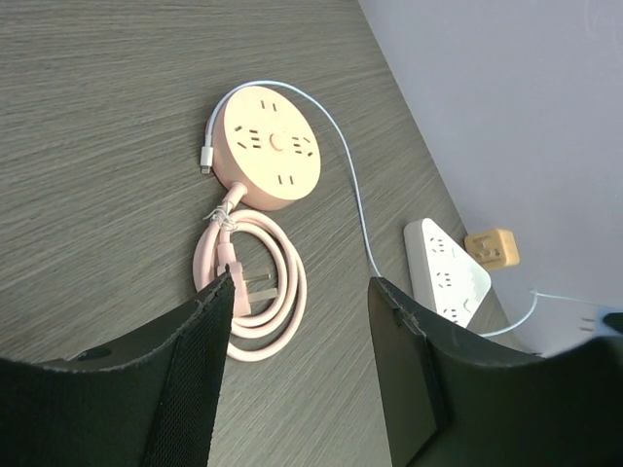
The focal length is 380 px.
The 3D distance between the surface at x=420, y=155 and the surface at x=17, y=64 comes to 18.8 inches.
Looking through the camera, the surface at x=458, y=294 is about 17.7 inches away.
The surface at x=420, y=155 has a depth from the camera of 22.2 inches.
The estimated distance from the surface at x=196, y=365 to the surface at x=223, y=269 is 6.3 inches.
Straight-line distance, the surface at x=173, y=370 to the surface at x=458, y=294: 16.6 inches.
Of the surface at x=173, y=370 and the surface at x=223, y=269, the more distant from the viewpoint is the surface at x=223, y=269.
